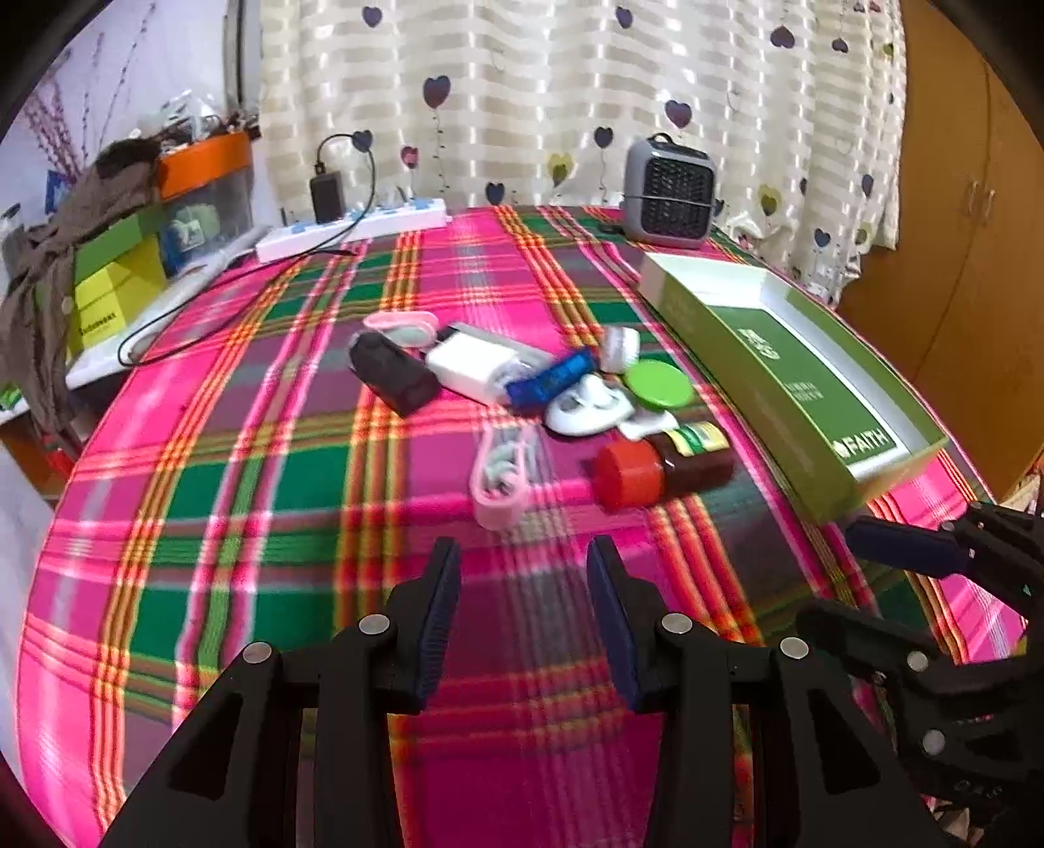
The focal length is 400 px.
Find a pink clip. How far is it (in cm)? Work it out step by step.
Location: (506, 463)
Endpoints: (471, 476), (527, 477)
Apparent size = √((527 - 471)² + (477 - 476)²) = 56 px
Physical size ≈ 2.2 cm
Depth = focal length · physical size / apparent size = 400 · 2.2 / 56 = 15.7 cm
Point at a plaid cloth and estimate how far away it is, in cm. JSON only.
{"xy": [248, 496], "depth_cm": 16.2}
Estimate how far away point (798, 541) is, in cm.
15.3
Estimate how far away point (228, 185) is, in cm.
46.5
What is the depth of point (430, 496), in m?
0.168
